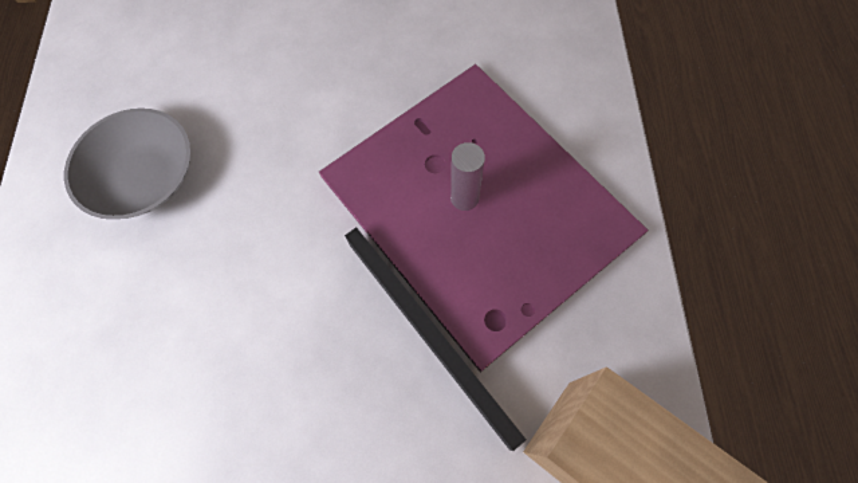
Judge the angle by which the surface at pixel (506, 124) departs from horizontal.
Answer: 0°
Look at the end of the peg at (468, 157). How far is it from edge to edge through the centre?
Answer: 2 cm
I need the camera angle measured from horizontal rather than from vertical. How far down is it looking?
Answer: 69°
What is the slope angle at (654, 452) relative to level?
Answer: 0°
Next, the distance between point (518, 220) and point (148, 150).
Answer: 30 cm
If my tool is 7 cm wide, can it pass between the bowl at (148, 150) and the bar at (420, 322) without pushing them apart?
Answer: yes
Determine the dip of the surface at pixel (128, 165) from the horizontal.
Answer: 0°
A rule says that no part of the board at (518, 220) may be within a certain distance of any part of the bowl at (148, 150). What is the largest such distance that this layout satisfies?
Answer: 9 cm
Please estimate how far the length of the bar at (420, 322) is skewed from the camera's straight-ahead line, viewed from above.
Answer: 33°
